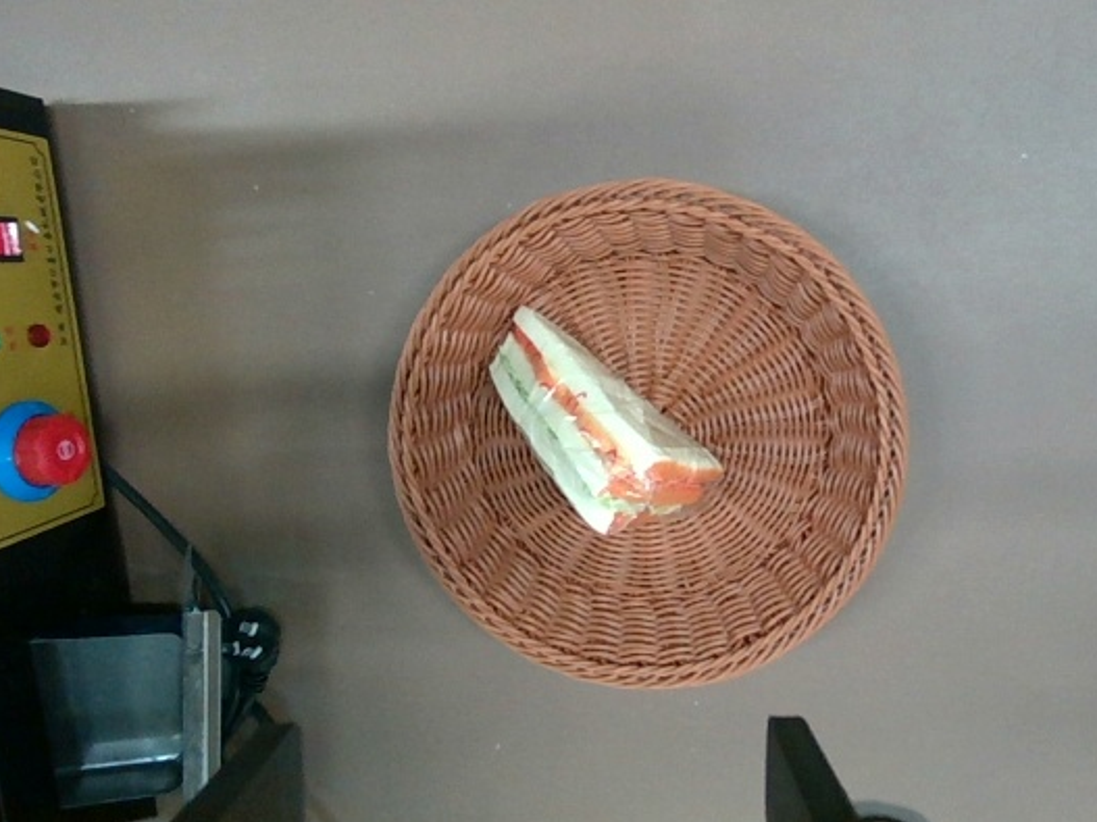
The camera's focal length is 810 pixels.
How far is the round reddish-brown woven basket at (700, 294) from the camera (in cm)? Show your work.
Real size ≈ 29.1 cm
Opposite edges: (390, 432), (904, 432)
Size in pixels = 904 − 390 = 514 px
Distance = focal length × real size ÷ size in pixels = 810 × 29.1 ÷ 514 = 45.9 cm
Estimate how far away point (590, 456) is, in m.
0.421
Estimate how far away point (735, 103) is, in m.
0.479
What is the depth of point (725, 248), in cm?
46.2
